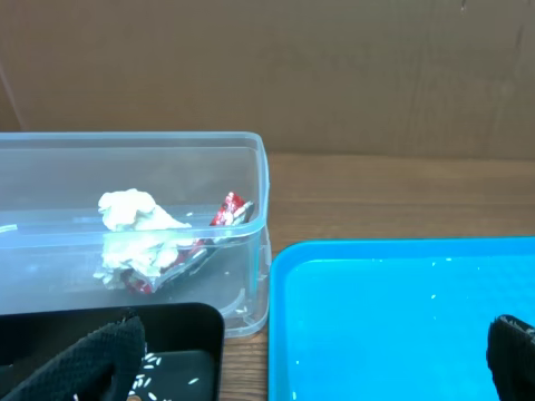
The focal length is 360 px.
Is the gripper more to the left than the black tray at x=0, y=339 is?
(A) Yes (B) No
B
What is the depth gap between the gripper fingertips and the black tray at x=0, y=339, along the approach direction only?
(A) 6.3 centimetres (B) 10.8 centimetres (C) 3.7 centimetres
B
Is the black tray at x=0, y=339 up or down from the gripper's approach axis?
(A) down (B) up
A
